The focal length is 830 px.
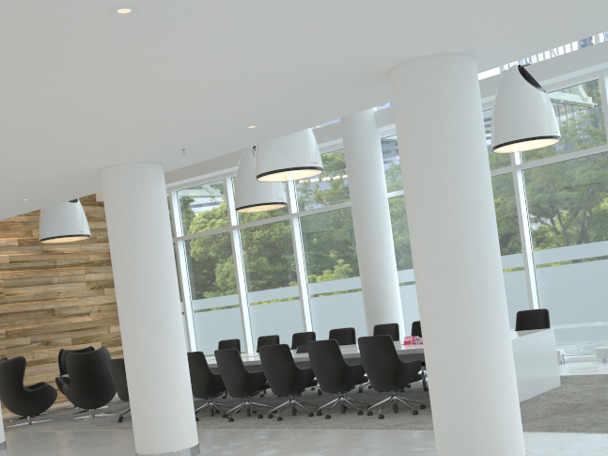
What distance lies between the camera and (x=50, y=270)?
1785 cm

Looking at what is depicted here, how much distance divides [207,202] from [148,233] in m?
9.31

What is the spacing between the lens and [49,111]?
6350 mm

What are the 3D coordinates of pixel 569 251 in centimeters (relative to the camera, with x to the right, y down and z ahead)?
(414, 37, 1294)

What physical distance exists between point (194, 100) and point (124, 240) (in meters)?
2.56

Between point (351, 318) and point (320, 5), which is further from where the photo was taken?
point (351, 318)

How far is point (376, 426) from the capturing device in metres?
8.92

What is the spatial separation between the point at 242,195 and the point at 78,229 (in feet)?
10.4

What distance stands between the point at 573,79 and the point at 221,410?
7.17 meters

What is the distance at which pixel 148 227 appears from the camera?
8650 millimetres

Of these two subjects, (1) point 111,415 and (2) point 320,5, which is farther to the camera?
(1) point 111,415

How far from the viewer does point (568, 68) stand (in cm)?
1237

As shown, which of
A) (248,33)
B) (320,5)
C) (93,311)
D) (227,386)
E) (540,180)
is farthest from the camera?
(93,311)

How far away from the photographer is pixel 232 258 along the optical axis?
690 inches

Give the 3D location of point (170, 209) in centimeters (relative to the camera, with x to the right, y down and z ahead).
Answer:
(-293, -40, 1855)

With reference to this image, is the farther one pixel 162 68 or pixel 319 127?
pixel 319 127

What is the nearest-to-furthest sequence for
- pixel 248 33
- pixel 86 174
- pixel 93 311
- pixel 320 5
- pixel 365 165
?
pixel 320 5 → pixel 248 33 → pixel 86 174 → pixel 365 165 → pixel 93 311

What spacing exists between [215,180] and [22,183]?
28.2 feet

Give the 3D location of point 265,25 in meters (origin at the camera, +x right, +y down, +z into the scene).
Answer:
(-0.22, -1.18, 5.05)

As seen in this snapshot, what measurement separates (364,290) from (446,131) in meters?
8.58

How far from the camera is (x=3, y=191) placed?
31.0ft

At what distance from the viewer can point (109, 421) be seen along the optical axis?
12661 mm

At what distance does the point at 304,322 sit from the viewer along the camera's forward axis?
53.2 ft
